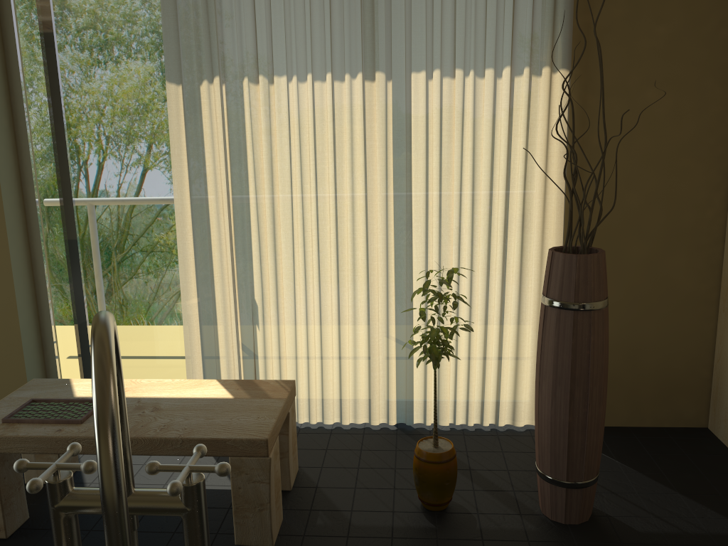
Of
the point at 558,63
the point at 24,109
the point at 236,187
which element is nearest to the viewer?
the point at 558,63

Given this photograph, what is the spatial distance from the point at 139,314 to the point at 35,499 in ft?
3.30

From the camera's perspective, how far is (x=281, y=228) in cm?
287

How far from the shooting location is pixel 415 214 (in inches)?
111

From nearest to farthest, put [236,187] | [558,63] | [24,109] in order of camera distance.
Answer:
1. [558,63]
2. [236,187]
3. [24,109]

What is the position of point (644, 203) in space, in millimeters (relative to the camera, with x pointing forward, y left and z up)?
(2757, -1227, 261)

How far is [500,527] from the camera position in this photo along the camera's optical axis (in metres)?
2.23

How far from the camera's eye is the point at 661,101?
8.75ft

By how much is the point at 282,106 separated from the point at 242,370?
124 centimetres

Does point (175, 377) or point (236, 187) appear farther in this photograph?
point (175, 377)

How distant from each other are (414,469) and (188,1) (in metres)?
2.13

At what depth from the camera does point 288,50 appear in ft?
8.84

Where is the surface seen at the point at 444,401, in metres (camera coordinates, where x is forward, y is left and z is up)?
(2.95, -0.38, -0.65)

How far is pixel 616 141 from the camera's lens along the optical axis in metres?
2.71

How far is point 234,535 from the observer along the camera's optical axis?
215 centimetres

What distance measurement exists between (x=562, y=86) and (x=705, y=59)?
3.21ft

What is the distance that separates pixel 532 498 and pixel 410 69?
1794 mm

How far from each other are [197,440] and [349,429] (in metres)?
1.06

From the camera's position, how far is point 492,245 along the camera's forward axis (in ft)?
9.16

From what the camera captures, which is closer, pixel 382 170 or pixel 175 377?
pixel 382 170

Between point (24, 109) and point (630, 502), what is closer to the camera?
point (630, 502)

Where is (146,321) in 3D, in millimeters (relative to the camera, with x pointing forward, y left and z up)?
(3218, 1112, -298)

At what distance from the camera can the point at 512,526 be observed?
2.24 m
